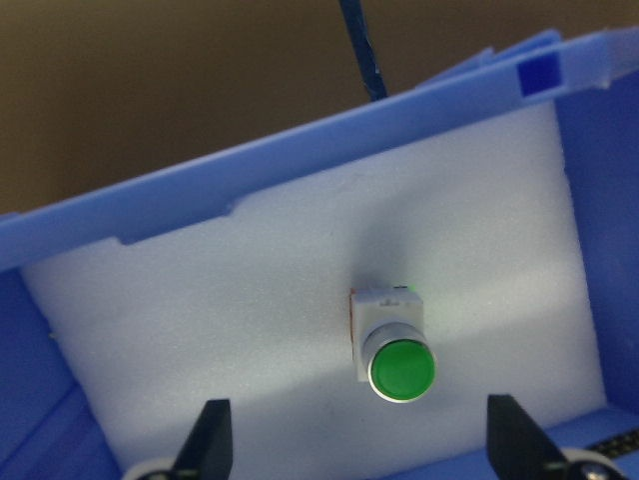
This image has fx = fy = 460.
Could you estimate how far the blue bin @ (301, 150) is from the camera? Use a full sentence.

The blue bin @ (301, 150) appears at a camera distance of 13.5 cm.

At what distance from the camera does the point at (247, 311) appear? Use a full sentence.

The point at (247, 311) sits 26.6 cm from the camera.

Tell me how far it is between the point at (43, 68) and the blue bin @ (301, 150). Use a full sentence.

Measured point to point, the point at (43, 68) and the blue bin @ (301, 150) are 17.5 cm apart.

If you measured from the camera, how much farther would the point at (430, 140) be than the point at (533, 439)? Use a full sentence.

The range offset of the point at (430, 140) beyond the point at (533, 439) is 13.1 cm.

